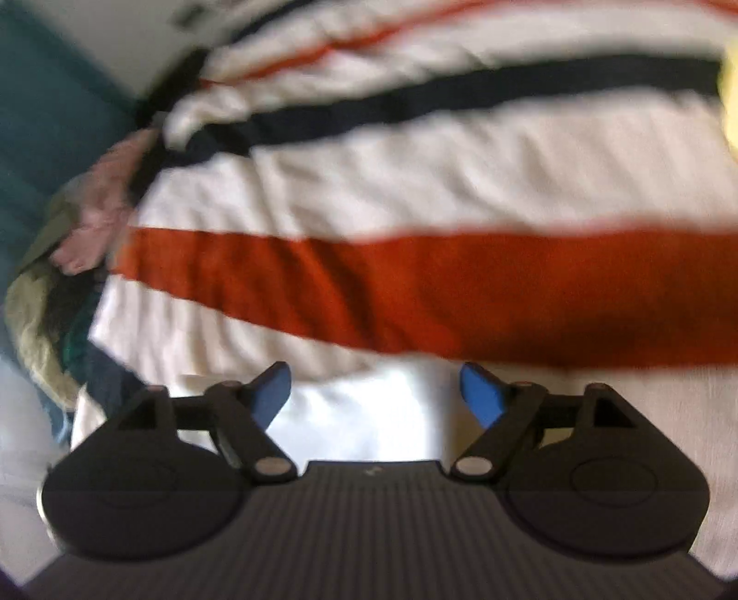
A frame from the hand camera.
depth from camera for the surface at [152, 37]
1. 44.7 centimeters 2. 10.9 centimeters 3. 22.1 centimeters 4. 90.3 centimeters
4
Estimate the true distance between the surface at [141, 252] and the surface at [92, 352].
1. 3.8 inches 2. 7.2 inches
2
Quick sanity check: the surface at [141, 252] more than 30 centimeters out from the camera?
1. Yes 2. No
1
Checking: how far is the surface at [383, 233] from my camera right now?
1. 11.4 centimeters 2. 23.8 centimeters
2
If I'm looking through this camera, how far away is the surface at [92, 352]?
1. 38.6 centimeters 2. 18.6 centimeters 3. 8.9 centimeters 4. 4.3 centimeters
1
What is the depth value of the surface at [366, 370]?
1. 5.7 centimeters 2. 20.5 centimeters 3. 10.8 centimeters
2
